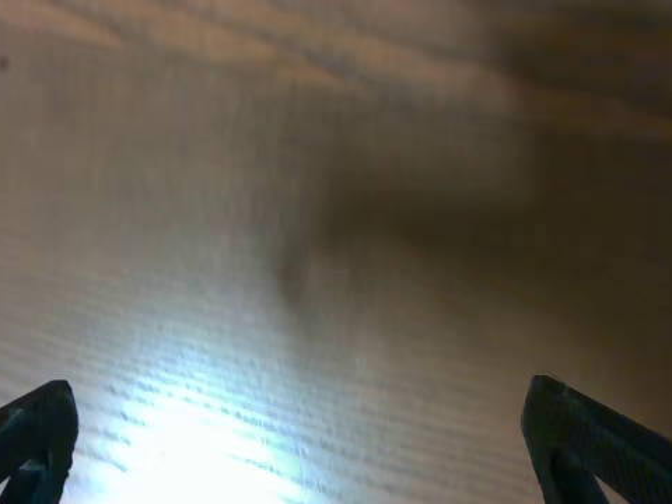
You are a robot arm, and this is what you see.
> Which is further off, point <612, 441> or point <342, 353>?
point <342, 353>
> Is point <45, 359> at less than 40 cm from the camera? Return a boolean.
true
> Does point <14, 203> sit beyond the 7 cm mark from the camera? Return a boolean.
true
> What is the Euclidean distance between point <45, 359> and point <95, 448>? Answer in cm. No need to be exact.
4 cm
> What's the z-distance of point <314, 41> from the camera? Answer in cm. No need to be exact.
18 cm
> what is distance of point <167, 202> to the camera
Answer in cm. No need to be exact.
18 cm
